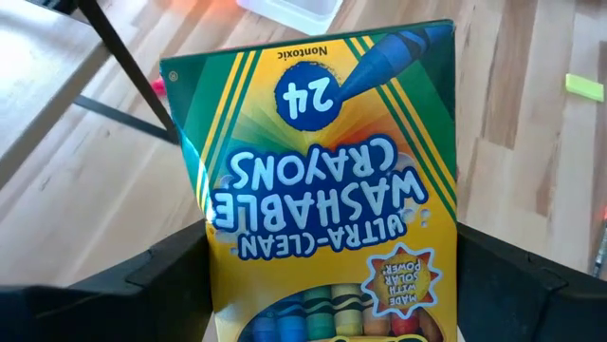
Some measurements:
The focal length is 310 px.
the surface at (429, 149) distance from lens: 78 mm.
viewer distance to the surface at (219, 97): 74 mm.
the surface at (445, 189) distance from lens: 80 mm.
true distance the surface at (572, 245) to the surface at (219, 97): 384 mm.
depth reading for the surface at (572, 245): 308 mm.
distance from the surface at (429, 149) to the surface at (514, 165): 325 mm.
